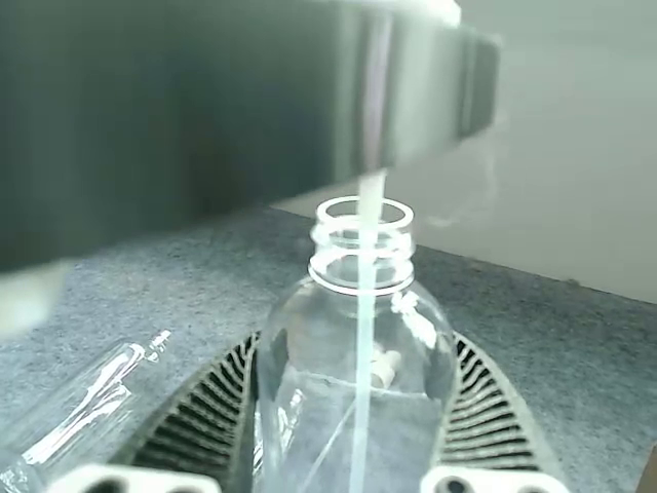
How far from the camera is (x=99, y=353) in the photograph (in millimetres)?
326

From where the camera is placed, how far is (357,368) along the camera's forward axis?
10.2 centimetres

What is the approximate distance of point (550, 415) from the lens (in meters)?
0.293

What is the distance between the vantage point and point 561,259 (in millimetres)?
442

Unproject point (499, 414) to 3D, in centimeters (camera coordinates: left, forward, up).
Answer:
(-3.1, 9.2, -3.3)

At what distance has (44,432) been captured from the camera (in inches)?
10.34

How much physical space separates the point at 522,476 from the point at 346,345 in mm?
42

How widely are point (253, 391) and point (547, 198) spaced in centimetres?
39.0

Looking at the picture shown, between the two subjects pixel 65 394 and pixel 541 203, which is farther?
pixel 541 203

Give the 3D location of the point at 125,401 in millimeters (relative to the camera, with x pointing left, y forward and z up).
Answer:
(133, 288, -95)

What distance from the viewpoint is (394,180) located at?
1.619 ft

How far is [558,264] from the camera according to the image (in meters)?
0.445

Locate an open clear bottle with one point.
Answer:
[358, 345]

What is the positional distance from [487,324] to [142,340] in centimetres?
26.7

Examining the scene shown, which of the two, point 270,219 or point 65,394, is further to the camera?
point 270,219

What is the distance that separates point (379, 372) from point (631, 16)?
376mm

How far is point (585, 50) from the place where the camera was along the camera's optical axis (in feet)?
1.207

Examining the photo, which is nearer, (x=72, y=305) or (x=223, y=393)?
(x=223, y=393)
